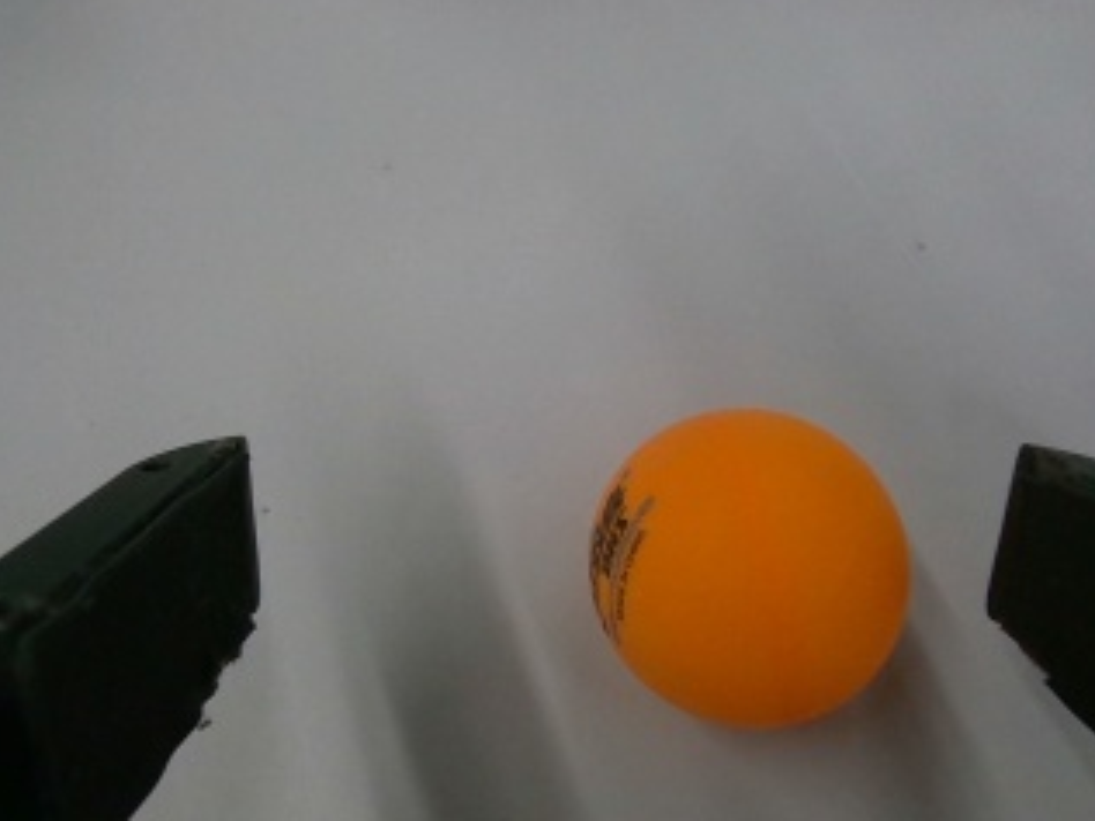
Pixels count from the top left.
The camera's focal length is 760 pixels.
the ball est. width (mm) = 36
